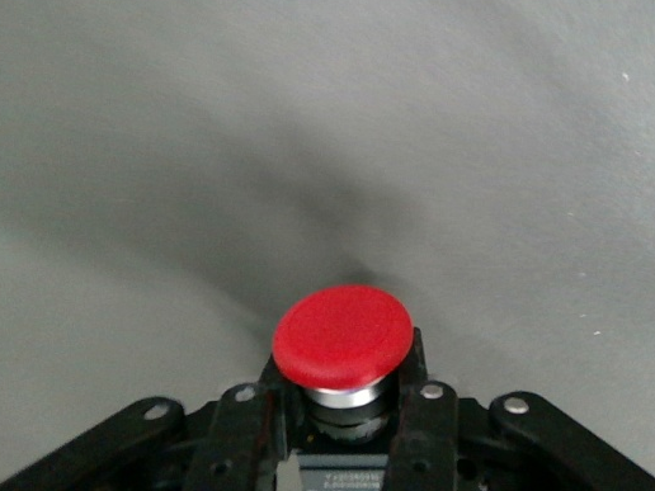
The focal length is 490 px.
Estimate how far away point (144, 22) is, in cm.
15.3
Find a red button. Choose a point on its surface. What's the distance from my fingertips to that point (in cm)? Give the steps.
Where the fingertips would meet: pixel (352, 377), depth ~ 16.4 cm
Red button: pixel (347, 335), depth ~ 13.1 cm
Forward = object depth - fingertip depth = 13.1 - 16.4 = -3.3 cm
Right of the fingertips ~ 0.1 cm
Down from the fingertips ~ -2.4 cm
Distance = sqrt(forward**2 + right**2 + down**2) = sqrt((-3.3)**2 + 0.1**2 + (-2.4)**2) = 4.1 cm
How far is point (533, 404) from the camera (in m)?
0.109
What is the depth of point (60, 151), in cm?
17.2
